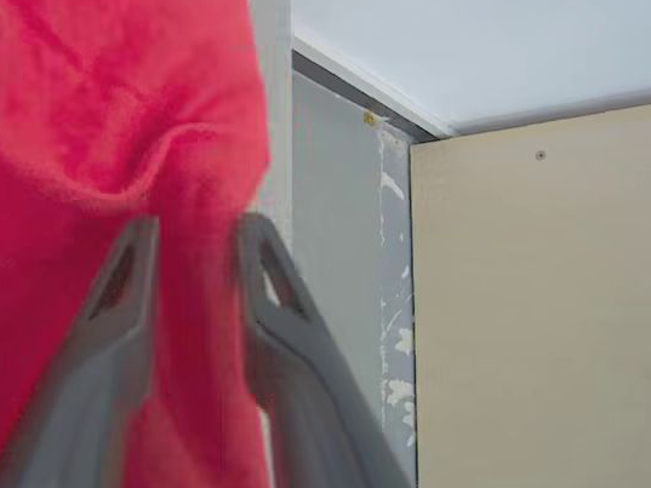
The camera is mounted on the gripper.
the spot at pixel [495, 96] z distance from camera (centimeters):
85.6
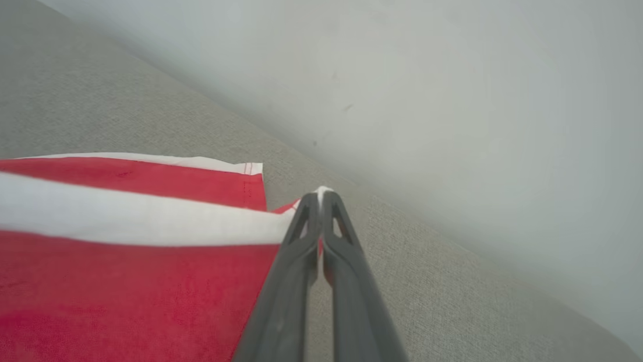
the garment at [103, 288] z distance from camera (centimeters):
20.1
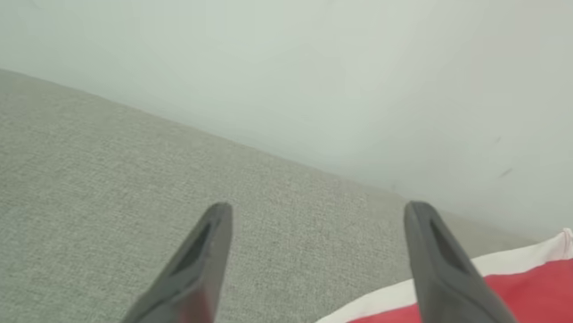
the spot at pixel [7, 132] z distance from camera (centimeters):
29.7
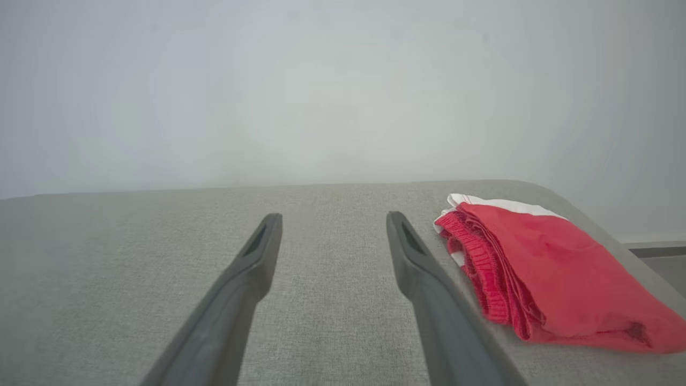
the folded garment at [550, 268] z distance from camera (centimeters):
22.2
